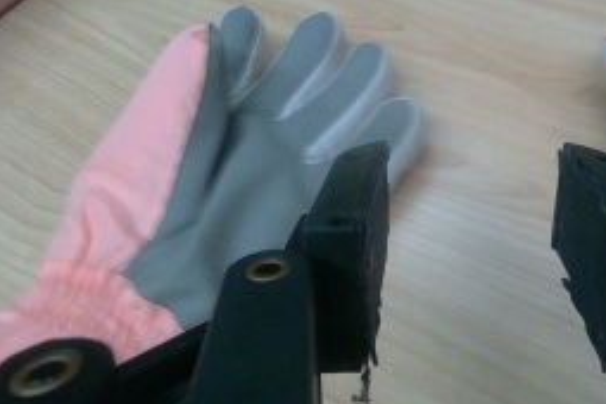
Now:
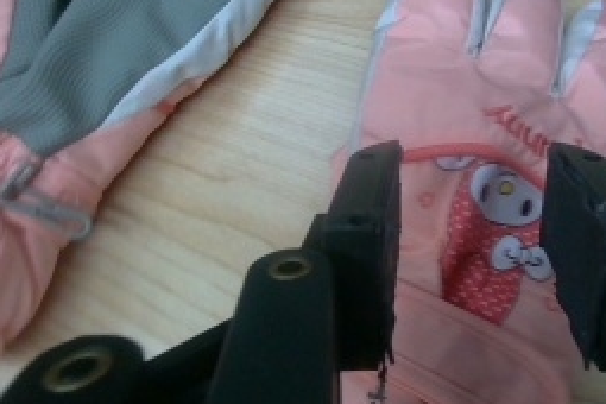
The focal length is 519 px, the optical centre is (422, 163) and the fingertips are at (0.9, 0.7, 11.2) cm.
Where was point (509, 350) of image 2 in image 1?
out of view
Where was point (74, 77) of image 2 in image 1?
[224, 246]
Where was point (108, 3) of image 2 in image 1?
[256, 169]
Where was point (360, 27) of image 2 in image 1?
[483, 201]
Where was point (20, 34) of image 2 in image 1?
[178, 197]
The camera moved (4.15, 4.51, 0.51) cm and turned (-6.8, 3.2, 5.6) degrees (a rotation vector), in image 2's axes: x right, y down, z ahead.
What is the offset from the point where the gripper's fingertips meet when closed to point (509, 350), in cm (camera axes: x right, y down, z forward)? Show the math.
Match in image 1: out of view, so can't triangulate
Depth ~ 13.6 cm
Right of the camera = (x - centre x) * depth / focal length = (509 - 422) * 13.6 / 519 = 2.3 cm
Down from the camera = (y - centre y) * depth / focal length = (350 - 163) * 13.6 / 519 = 4.9 cm
Offset = (right, down, depth) - fingertips = (2.3, 4.9, 13.6) - (0.9, 0.7, 11.2) = (1.4, 4.2, 2.4) cm
Would closing now pinch that exact spot? no
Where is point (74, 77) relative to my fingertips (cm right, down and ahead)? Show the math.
Match in image 1: (224, 246)
Lens distortion: small
Corrected for the turn = (224, 246) rotated by (6.8, -3.2, -5.6) degrees = (199, 205)
Disparity in y = 205 - 77 = 128 px
Pixels from centre = 205 - 163 = 42 px
Depth = (focal length * move down - pixels from centre * move ahead) / disparity = (519 * 4.51 - 42 * 0.51) / 128 = (2340.69 - 21.42) / 128 = 2319.27 / 128 = 18.1 cm
Right of the camera ~ -12.3 cm
Down from the camera ~ -3.0 cm
Offset = (right, down, depth) - fingertips = (-12.3, -3.0, 18.1) - (0.9, 0.7, 11.2) = (-13.2, -3.7, 6.9) cm
Would closing now pinch that exact spot? no
